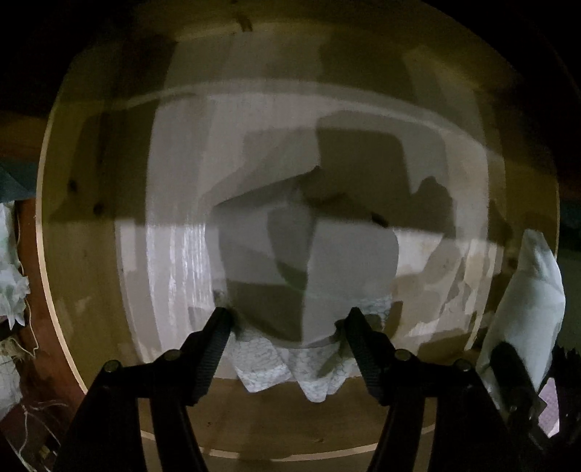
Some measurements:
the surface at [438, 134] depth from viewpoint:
0.121 meters.
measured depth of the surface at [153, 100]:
0.108 meters.
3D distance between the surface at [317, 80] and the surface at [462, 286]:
0.192 meters.
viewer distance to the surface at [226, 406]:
0.128 meters.
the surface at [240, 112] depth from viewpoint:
0.115 meters.
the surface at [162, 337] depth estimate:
0.137 meters.
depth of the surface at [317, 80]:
0.112 meters.
